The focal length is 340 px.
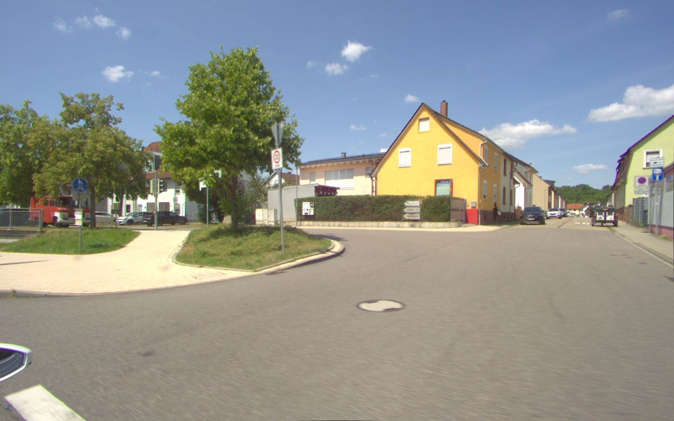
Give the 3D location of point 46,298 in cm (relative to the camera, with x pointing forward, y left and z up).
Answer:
(716, 604, -162)

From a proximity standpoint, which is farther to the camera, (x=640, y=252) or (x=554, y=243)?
(x=554, y=243)

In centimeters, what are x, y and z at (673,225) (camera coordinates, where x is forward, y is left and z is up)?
(1538, -1500, -35)

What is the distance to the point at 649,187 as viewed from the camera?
64.0 ft

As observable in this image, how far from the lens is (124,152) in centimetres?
2379

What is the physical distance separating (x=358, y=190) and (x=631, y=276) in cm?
2910

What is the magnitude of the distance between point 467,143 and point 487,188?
4.06 m

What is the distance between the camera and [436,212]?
23507 millimetres

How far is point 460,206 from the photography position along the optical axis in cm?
2586

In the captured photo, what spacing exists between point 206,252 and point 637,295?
434 inches

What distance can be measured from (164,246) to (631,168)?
4261 cm

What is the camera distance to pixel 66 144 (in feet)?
75.8

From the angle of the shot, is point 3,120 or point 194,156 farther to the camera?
point 3,120

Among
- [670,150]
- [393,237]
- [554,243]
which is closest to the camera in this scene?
[554,243]

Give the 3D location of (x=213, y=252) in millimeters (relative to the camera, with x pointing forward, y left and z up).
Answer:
(11523, 4143, -1146)

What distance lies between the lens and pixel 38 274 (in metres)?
9.34

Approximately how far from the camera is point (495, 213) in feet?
91.1

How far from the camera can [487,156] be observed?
93.6 ft

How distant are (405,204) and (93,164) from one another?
2060 cm

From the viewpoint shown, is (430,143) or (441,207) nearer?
(441,207)

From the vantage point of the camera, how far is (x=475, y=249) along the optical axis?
12.5 m

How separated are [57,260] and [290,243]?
8.00m

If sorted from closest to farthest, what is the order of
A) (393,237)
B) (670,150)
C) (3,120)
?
(393,237), (3,120), (670,150)
